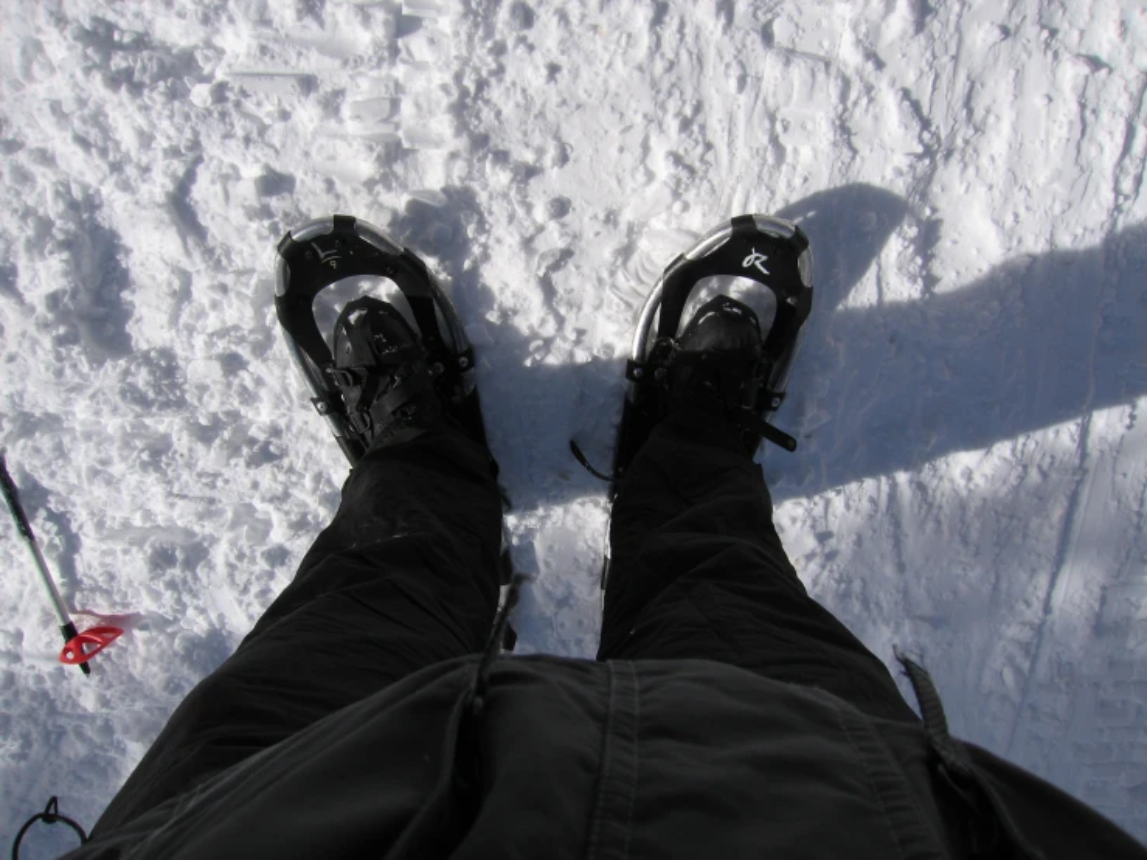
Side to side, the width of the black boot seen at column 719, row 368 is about 113 millimetres.
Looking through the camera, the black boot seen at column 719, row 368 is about 1051 millimetres away.
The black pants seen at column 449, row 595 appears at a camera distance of 852 millimetres.
